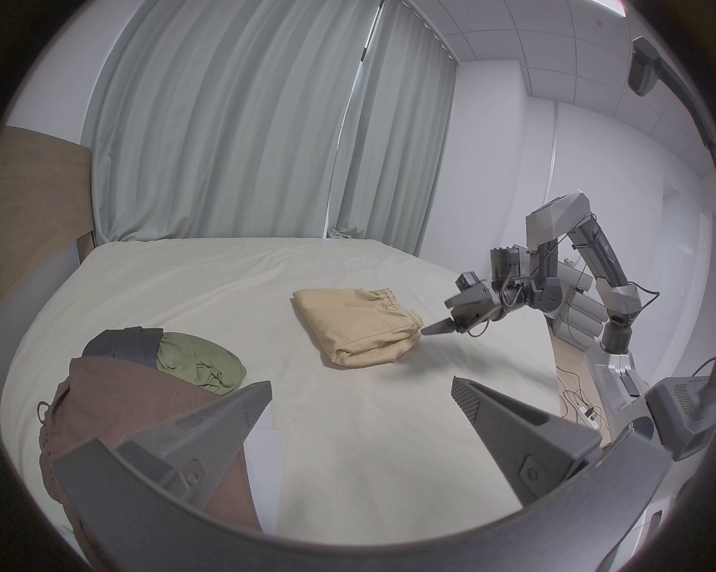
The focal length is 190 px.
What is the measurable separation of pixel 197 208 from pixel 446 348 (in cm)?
125.6

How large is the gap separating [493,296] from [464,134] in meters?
2.411

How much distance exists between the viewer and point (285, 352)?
0.318m

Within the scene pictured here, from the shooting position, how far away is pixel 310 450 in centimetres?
18.0

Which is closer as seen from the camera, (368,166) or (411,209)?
(368,166)

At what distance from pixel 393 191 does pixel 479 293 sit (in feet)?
5.642

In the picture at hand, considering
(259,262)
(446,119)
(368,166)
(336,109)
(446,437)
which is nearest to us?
(446,437)

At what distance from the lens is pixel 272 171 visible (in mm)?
975

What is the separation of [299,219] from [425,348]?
46.03 inches

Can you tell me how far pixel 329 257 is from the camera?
93.8cm

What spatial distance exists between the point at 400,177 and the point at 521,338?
1675 mm

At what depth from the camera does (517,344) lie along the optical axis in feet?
1.580

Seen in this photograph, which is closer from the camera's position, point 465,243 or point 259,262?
point 259,262

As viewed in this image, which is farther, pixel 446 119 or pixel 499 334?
pixel 446 119

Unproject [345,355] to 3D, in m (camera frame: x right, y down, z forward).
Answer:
(-0.021, 0.114, 0.308)

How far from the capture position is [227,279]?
1.647 feet

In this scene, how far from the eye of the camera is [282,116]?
0.831 meters

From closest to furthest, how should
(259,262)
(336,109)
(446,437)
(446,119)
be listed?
(446,437)
(259,262)
(336,109)
(446,119)

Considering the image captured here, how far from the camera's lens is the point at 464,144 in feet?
5.505

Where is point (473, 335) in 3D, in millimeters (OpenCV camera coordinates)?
(330, 140, 492)

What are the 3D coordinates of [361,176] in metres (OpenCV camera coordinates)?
(0.030, -0.847, 1.367)

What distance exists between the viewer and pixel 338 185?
1308 millimetres

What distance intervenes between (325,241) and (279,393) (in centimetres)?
116.7
